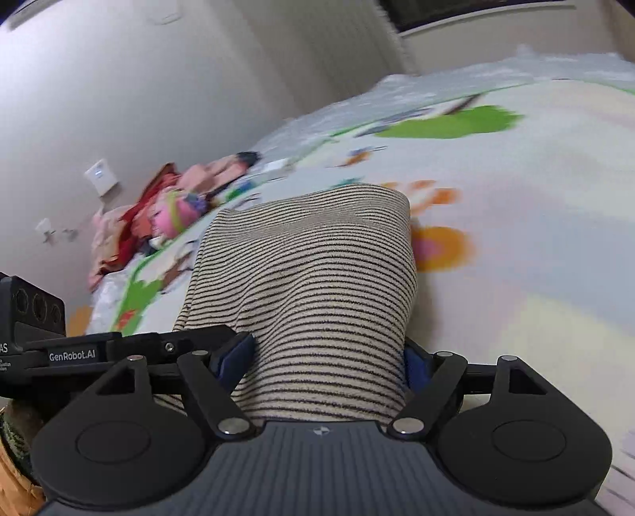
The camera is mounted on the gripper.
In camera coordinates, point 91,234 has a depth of 1.105m.
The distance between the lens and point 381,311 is 0.113m.
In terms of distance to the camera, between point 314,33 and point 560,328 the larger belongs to point 314,33.
